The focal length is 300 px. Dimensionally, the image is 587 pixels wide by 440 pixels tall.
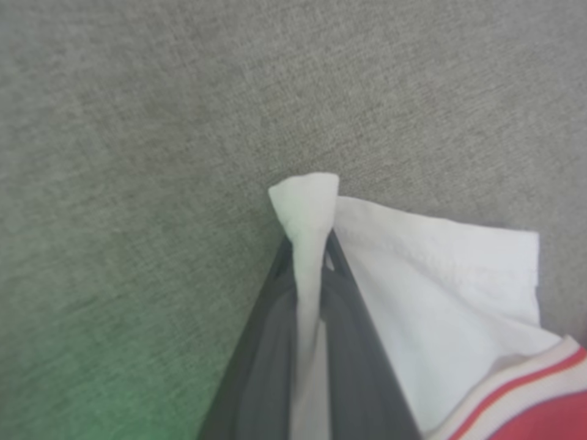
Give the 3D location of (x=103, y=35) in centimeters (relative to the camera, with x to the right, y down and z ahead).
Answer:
(-4.8, -4.7, 7.6)

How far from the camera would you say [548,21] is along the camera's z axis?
0.290 ft

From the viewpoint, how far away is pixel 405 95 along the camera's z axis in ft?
0.289

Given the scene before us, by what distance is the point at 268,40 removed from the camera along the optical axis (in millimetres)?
80

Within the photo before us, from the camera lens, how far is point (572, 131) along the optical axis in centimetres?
9.4

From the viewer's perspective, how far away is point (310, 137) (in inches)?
3.39

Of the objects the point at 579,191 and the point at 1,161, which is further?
the point at 579,191

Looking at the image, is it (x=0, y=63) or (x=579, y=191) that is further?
(x=579, y=191)

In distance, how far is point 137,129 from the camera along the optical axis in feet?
0.260

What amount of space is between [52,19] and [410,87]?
0.096 metres

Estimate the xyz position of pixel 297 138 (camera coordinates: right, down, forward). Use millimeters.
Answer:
(1, -24, 85)

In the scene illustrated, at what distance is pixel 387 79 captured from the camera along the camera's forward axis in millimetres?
87

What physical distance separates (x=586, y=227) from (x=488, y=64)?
0.071m

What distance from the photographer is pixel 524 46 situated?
8.9 cm

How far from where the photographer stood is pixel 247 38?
7.9 cm

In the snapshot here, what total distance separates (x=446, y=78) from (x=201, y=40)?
0.072 m

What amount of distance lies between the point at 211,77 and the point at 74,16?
35 millimetres

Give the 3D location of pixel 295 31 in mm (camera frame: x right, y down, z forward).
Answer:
(0, -52, 81)

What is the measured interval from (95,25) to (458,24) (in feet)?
0.336
